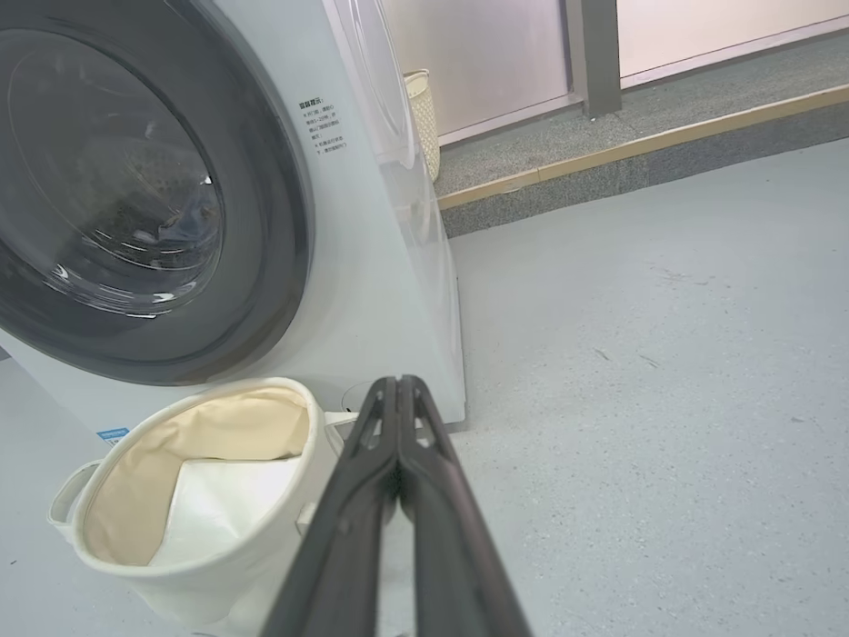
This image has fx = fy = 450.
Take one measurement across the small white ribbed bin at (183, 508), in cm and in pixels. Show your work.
Actual size ~ 26.2 cm
Opposite edges: (142, 596), (244, 380)
Apparent size = sqrt((244 - 142)**2 + (596 - 380)**2) = 239 px
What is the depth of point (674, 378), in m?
0.631
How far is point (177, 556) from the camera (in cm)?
55.3
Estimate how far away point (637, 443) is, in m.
0.570
